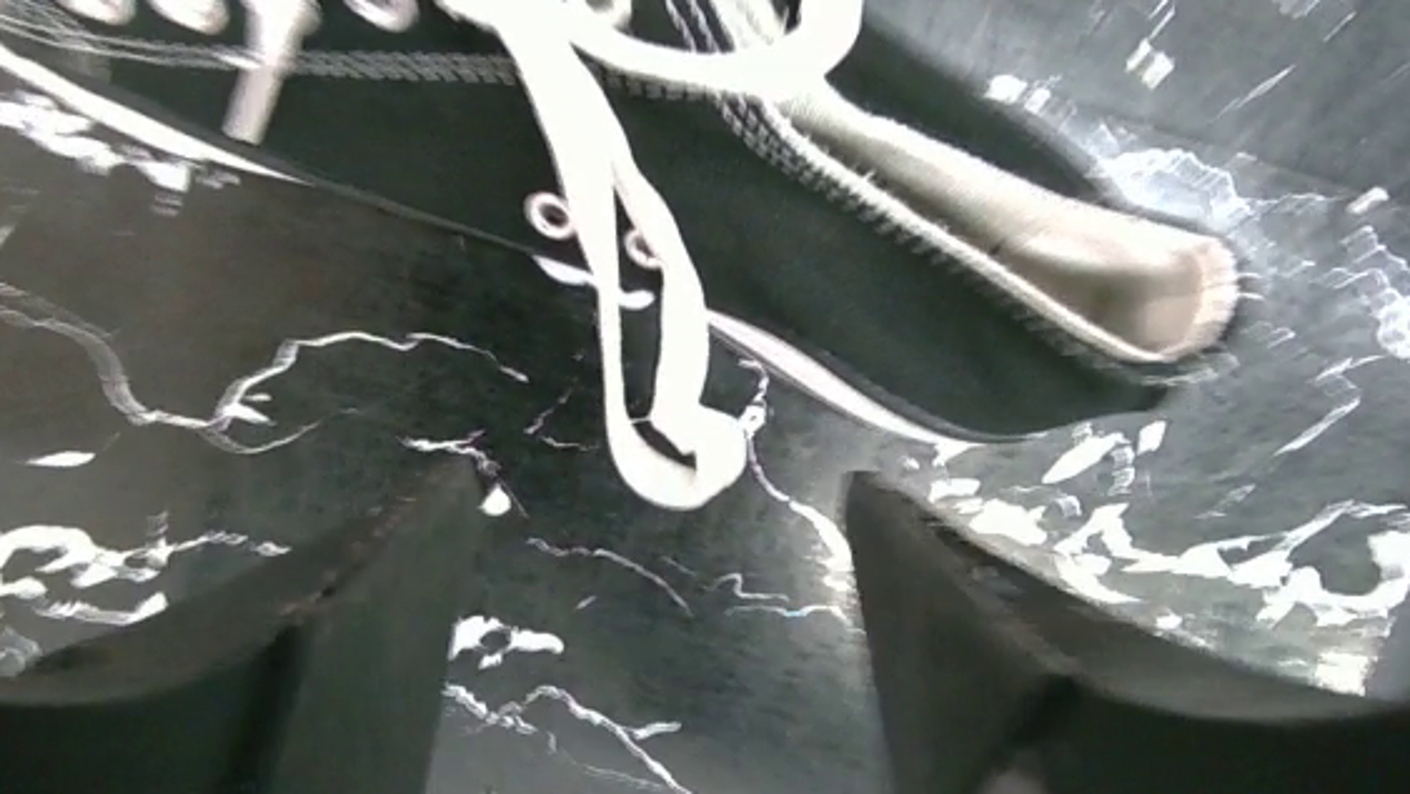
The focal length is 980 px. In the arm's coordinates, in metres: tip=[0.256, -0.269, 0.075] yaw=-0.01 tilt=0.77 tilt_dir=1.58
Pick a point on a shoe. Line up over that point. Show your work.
Shoe: pixel (502, 41)
Going straight down, the gripper lands at: (664, 427)
Offset right in the picture: about -0.025 m
Offset up in the picture: about 0.067 m
Picture right, in the arm's axes = (cos(yaw), sin(yaw)) = (cos(-0.01), sin(-0.01)) = (1.000, -0.010)
Picture up, in the arm's axes = (-sin(yaw), cos(yaw)) = (0.010, 1.000)
Move = offset right * picture right + offset up * picture up = -0.025 * (1.000, -0.010) + 0.067 * (0.010, 1.000) = (-0.024, 0.067) m
Goal = tip + move = (0.256, -0.269) + (-0.024, 0.067) = (0.232, -0.202) m
Length of the move = sqrt((-0.024)^2 + 0.067^2) = 0.071 m
Lined up before moving (within 0.02 m)? 0.071 >= 0.02, so no
